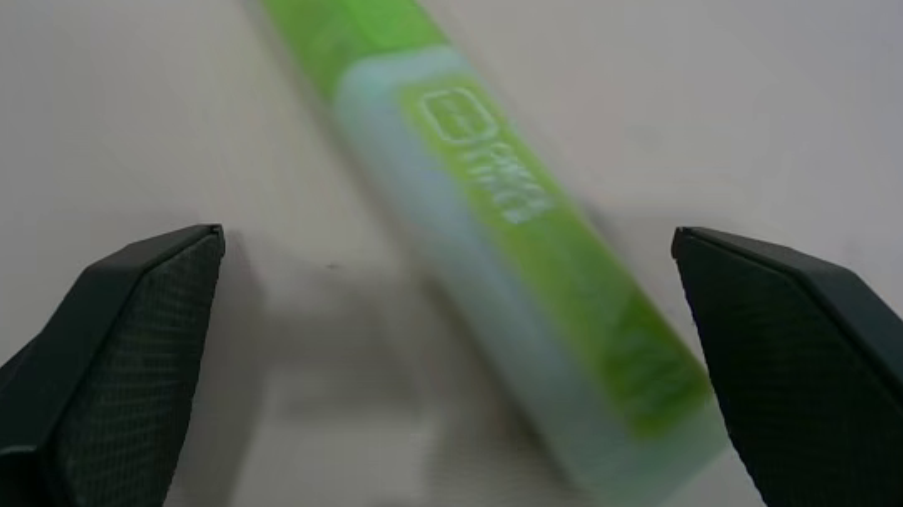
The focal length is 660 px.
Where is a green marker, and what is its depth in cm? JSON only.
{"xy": [613, 389], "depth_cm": 8.7}
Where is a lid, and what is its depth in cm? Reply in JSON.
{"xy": [337, 5], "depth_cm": 11.4}
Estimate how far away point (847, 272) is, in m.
0.07
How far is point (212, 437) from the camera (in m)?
0.09
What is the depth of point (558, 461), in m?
0.10
